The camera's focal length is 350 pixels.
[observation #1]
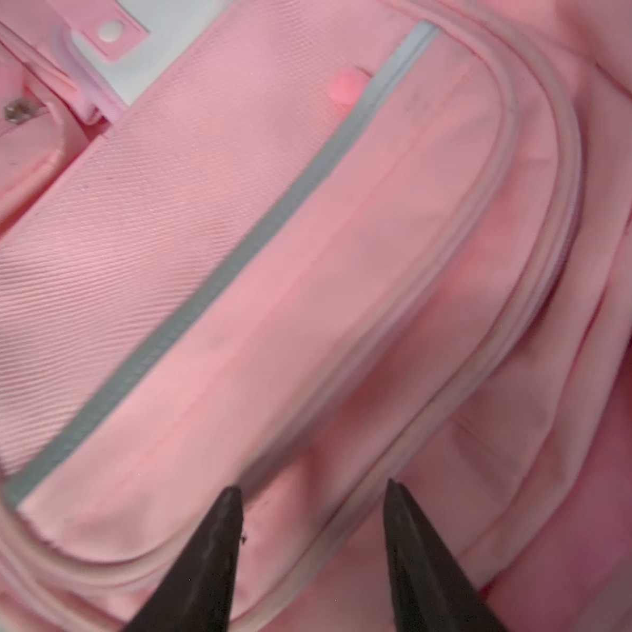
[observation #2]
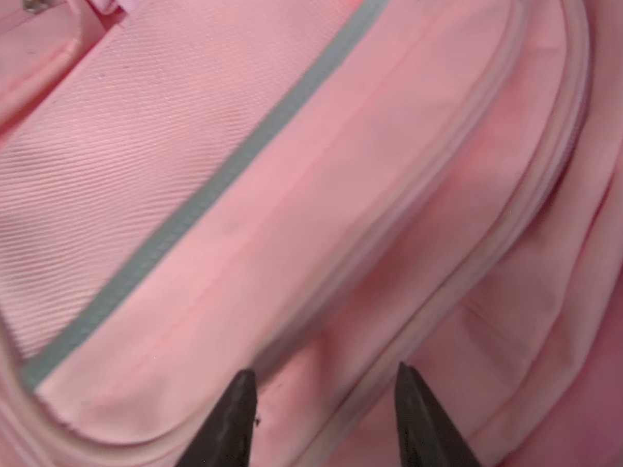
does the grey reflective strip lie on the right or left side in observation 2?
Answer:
left
